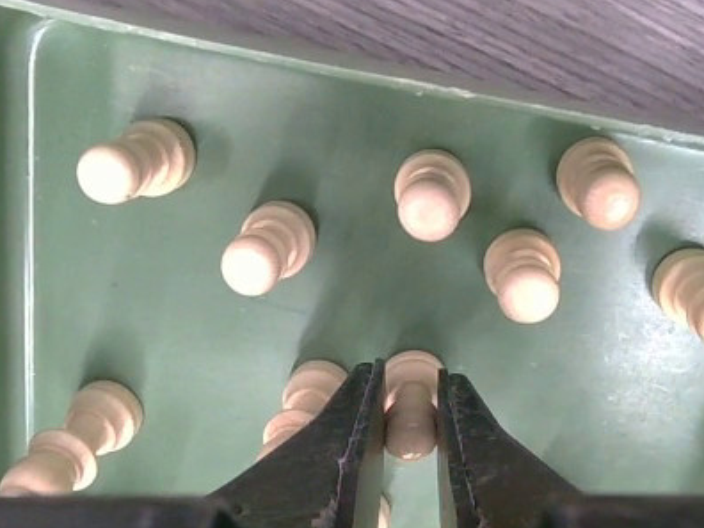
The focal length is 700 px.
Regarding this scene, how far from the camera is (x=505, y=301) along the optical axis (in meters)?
0.126

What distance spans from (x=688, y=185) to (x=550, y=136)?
0.102ft

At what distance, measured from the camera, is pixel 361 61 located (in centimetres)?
9.6

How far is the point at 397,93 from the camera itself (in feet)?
0.471

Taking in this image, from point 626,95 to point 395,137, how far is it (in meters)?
0.048

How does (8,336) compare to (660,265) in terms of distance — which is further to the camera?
(8,336)

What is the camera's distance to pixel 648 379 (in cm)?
15.3

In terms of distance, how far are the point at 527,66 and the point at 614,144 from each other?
24 mm

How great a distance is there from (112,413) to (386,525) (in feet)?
0.234

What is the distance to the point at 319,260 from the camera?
15.7 centimetres

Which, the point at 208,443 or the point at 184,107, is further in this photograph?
the point at 208,443

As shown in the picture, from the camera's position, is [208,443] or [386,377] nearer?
[386,377]

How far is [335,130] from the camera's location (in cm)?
14.8

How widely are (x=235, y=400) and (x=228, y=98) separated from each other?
71 mm

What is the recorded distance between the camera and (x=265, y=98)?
0.148 m

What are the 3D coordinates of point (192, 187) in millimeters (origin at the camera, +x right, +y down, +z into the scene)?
(-34, -16, 156)

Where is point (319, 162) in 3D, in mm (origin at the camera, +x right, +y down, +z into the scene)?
(-7, -21, 151)

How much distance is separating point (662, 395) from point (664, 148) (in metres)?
0.057

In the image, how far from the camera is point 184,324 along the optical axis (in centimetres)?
16.7

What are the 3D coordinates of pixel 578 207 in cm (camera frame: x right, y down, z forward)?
(4.1, -1.0, 12.3)

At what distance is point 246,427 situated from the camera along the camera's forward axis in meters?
0.173
